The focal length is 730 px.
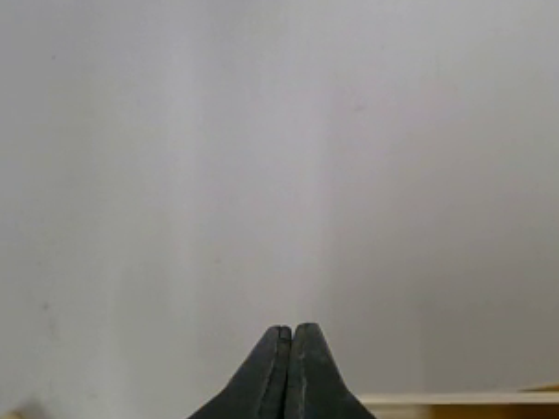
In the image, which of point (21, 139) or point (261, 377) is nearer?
point (261, 377)

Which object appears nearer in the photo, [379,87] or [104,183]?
[104,183]

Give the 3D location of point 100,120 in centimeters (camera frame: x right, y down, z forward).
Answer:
(-7.8, -3.8, 32.5)

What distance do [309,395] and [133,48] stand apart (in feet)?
0.87

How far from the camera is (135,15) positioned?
342 millimetres

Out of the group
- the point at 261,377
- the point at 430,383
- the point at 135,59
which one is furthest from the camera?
the point at 135,59

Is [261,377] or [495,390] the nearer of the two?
[261,377]

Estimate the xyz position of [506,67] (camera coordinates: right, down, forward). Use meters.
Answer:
(0.113, -0.071, 0.362)

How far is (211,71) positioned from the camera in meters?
0.34

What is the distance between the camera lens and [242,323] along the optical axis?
1.008 ft

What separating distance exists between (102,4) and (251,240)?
12.9cm

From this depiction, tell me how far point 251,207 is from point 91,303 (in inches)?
3.10

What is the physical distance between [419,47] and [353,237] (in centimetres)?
10.4

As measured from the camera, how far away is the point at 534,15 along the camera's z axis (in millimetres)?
373

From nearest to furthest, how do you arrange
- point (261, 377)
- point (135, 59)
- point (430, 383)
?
point (261, 377)
point (430, 383)
point (135, 59)

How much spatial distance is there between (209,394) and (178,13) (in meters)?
0.17

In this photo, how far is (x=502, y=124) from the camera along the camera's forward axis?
0.35 metres

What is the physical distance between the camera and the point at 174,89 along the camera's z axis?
1.095ft

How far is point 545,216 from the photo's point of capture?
34.1 centimetres

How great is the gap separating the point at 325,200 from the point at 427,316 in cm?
6.9

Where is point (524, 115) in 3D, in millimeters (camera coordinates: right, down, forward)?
(121, -46, 356)

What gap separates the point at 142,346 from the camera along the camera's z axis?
29.9 centimetres

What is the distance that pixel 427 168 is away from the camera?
34.0 cm
